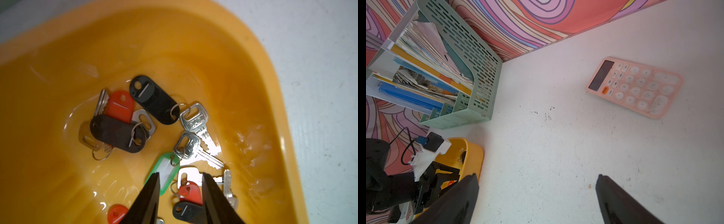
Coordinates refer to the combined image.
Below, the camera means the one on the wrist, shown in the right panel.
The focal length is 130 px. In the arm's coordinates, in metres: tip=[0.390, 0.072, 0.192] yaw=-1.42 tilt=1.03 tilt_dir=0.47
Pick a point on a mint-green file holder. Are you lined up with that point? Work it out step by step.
Mint-green file holder: at (476, 77)
Spot straight below the gripper: (583, 183)
Offset right in the image: about -0.283 m
Offset up in the image: about 0.289 m
Image right, in the arm's axes = (cos(yaw), sin(yaw)) = (cos(-1.42), sin(-1.42)) = (0.150, -0.989)
Image up, in the arm's axes = (-sin(yaw), cos(yaw)) = (0.989, 0.150)
Move = offset right * image right + offset up * image up = -0.283 * (0.150, -0.989) + 0.289 * (0.989, 0.150) = (0.243, 0.323) m
Goal = tip + move = (0.390, 0.072) + (0.243, 0.323) = (0.633, 0.395) m
Length of the move = sqrt(0.243^2 + 0.323^2) = 0.404 m
Lined up (within 0.02 m)? 0.404 >= 0.02, so no
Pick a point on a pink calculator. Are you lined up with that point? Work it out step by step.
Pink calculator: at (635, 87)
Spot straight below the gripper: (583, 183)
Offset right in the image: about 0.124 m
Offset up in the image: about 0.153 m
Image right, in the arm's axes = (cos(yaw), sin(yaw)) = (cos(-1.42), sin(-1.42)) = (0.150, -0.989)
Image up, in the arm's axes = (-sin(yaw), cos(yaw)) = (0.989, 0.150)
Move = offset right * image right + offset up * image up = 0.124 * (0.150, -0.989) + 0.153 * (0.989, 0.150) = (0.170, -0.100) m
Goal = tip + move = (0.390, 0.072) + (0.170, -0.100) = (0.560, -0.028) m
Length of the move = sqrt(0.170^2 + (-0.100)^2) = 0.197 m
Lined up (within 0.02 m)? 0.197 >= 0.02, so no
